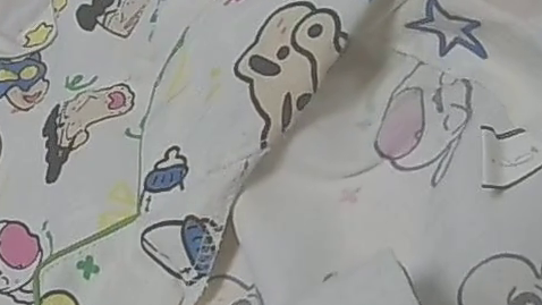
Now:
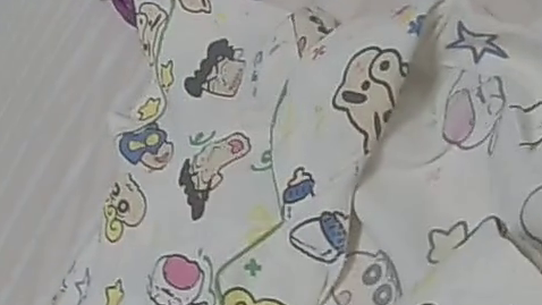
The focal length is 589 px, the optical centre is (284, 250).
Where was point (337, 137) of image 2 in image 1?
[230, 116]
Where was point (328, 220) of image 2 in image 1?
[193, 227]
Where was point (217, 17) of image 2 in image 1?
out of view
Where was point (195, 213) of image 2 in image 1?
[50, 175]
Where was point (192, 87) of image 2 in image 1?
[85, 18]
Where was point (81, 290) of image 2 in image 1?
out of view
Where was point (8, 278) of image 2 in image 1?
out of view
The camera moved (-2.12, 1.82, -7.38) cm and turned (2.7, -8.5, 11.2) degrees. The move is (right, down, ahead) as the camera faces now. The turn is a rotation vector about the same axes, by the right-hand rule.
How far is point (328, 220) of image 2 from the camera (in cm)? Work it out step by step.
In image 1: (193, 227)
Lens distortion: small
Corrected for the turn = (193, 227) rotated by (-2.7, 8.5, -11.2) degrees = (281, 264)
Disparity in x = 281 − 328 = -47 px
Pixels from centre = 281 − 284 = -3 px
Depth = (focal length × move right − pixels from centre × move ahead) / disparity = (589 × (-2.12) − (-3) × (-7.38)) / (-47) = (-1248.68 − 22.14) / (-47) = -1270.82 / (-47) = 27.0 cm
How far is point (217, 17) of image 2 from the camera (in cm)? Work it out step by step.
In image 1: out of view, so can't triangulate
Depth ≈ 38.4 cm
